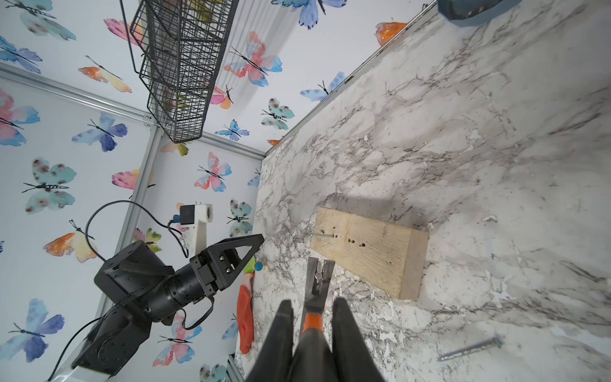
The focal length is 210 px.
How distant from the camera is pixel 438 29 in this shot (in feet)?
1.040

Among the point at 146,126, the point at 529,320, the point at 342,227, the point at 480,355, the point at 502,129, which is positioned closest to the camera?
the point at 529,320

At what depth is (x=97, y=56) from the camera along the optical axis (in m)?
0.535

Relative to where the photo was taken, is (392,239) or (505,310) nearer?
(505,310)

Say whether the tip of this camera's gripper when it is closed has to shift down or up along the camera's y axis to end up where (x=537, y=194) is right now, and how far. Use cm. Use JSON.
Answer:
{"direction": "up", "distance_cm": 4.7}

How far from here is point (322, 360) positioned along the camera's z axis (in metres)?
0.064

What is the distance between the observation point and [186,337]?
72.4cm

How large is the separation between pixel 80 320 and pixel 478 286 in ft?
3.107

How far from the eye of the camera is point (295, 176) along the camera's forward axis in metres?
0.621

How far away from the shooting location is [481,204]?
0.230 metres

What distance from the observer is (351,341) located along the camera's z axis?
0.203 ft

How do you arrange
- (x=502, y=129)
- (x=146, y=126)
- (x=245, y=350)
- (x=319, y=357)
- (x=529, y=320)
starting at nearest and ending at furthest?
(x=319, y=357) < (x=529, y=320) < (x=502, y=129) < (x=245, y=350) < (x=146, y=126)

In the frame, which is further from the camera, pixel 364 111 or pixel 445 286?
pixel 364 111

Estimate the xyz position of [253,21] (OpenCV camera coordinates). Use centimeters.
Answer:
(-10.9, -31.8, 43.4)

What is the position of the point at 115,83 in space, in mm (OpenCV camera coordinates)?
(-556, -287, 619)

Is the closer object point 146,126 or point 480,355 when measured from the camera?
point 480,355

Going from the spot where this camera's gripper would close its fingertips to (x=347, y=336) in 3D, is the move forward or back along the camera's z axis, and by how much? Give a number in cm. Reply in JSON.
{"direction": "back", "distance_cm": 3.1}

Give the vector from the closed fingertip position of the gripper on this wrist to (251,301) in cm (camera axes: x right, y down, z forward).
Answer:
(-18.3, 29.4, 61.1)

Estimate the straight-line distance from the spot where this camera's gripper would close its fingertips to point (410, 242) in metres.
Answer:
0.195

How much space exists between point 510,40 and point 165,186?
91.8 centimetres

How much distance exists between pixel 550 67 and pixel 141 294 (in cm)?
56.0

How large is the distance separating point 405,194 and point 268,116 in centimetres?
53.8

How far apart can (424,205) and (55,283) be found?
0.941m

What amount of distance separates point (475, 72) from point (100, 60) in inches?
31.78

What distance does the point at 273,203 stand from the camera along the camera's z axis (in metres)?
0.720

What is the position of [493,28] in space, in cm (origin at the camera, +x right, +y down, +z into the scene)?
(22.2, -17.9, 25.5)

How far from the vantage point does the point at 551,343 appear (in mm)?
172
